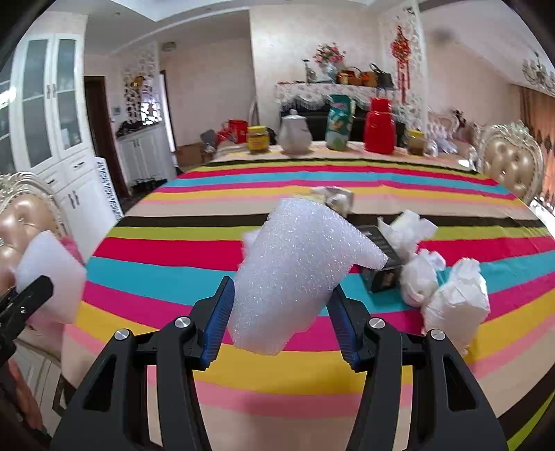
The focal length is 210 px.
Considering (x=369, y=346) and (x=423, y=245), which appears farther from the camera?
(x=423, y=245)

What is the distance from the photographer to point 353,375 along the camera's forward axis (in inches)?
5.83

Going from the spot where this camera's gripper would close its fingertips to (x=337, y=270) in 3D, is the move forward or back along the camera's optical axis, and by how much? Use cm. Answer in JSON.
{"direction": "back", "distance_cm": 2.5}

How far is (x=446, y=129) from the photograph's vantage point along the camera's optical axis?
224.1cm

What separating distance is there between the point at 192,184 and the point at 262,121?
2299 mm

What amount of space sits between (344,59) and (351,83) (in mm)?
426

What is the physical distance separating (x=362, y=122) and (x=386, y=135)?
5.400ft

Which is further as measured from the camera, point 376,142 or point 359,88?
point 359,88

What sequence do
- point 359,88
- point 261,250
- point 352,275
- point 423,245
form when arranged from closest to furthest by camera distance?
1. point 261,250
2. point 352,275
3. point 423,245
4. point 359,88

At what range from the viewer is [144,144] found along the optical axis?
2.567 metres

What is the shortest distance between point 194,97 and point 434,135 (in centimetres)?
410.5

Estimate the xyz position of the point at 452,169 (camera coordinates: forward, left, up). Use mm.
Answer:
(620, -687, 239)

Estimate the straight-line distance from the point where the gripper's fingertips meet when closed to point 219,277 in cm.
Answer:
16.3

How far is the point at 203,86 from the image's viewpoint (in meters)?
3.144

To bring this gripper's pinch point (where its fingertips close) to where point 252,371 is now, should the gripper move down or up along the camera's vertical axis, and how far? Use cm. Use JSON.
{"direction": "down", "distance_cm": 9.2}

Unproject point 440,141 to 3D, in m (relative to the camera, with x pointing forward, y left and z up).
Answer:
(2.193, -2.271, 1.243)

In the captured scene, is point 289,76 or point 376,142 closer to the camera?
point 376,142

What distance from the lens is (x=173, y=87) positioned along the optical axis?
3102mm

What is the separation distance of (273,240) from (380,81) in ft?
9.502

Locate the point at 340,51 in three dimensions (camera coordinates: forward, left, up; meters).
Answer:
(1.847, -0.741, 2.151)

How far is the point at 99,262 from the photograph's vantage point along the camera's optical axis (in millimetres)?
299

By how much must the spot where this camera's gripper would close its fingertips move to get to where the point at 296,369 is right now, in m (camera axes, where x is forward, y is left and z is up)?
(0.032, -0.015, -0.089)

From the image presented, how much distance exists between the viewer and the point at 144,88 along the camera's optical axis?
231.8cm

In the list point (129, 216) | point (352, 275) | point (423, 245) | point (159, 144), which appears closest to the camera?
point (352, 275)

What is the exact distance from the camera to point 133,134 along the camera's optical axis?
245.7cm

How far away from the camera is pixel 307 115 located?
82.60 inches

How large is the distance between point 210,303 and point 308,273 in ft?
0.158
